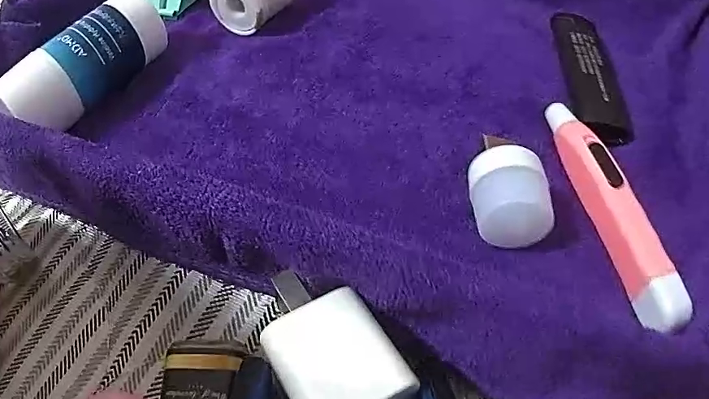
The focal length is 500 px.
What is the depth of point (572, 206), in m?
0.148
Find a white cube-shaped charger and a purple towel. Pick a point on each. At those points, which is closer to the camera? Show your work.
White cube-shaped charger: at (347, 382), depth: about 10.1 cm
Purple towel: at (315, 144), depth: about 16.8 cm
Comparison: 10.1 < 16.8
Answer: white cube-shaped charger
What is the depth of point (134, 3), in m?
0.177
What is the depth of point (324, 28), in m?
0.210
